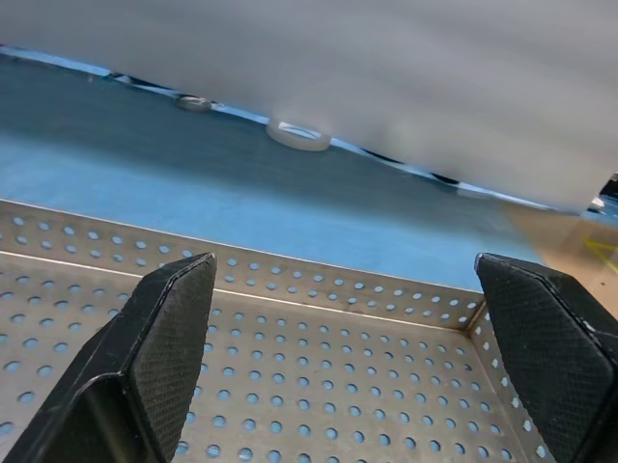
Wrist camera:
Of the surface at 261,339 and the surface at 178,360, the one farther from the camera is the surface at 261,339.
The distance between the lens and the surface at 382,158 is 56.4cm.
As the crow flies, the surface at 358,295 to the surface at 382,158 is 34.0cm.
